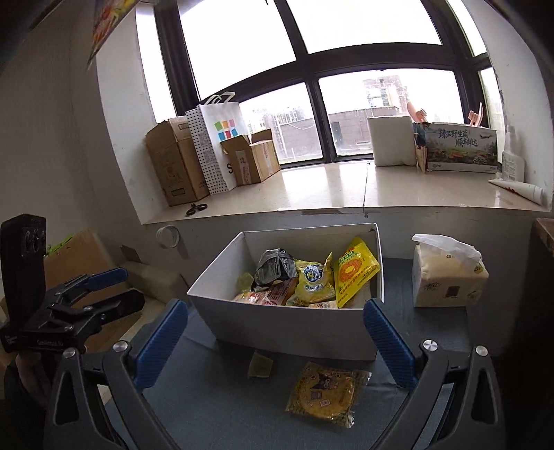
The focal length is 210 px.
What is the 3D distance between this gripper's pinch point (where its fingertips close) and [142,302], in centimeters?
10.6

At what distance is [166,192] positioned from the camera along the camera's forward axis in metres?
0.941

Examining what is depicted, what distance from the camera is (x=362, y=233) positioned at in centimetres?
37.2

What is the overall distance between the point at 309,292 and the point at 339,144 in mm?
798

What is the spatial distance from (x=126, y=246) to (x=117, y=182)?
47.5 cm

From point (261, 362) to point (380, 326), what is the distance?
0.267m

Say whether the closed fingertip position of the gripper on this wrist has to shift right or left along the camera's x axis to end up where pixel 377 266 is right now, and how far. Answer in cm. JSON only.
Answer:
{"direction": "right", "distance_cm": 14.5}

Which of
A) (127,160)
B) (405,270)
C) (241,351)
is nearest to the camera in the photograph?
(241,351)

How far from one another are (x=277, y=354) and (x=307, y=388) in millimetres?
89

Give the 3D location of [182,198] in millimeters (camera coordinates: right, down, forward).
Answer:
(-414, -190, 909)

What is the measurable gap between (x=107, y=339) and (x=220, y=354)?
762 mm

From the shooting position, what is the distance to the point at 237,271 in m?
0.450

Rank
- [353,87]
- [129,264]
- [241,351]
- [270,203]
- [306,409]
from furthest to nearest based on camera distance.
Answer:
[129,264], [353,87], [270,203], [241,351], [306,409]

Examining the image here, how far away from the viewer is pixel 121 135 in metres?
0.706

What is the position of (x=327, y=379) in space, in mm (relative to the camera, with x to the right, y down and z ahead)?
(73, 188, 235)

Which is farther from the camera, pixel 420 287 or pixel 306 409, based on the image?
pixel 420 287

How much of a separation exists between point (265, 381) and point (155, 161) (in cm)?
100.1

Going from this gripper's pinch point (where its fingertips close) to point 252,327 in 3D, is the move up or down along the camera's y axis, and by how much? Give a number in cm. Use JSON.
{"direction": "down", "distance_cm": 9.2}

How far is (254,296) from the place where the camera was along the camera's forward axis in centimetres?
36.5

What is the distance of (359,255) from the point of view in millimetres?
332

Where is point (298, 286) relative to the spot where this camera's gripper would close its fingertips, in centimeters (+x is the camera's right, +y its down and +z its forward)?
(4.2, 4.1, 21.3)

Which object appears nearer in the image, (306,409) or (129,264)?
(306,409)

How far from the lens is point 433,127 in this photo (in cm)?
44.8

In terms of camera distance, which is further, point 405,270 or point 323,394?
point 405,270

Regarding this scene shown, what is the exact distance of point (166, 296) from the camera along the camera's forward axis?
2.906 ft

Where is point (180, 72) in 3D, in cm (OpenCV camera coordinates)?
(-56.2, -102.5, 90.9)

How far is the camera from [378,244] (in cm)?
30.9
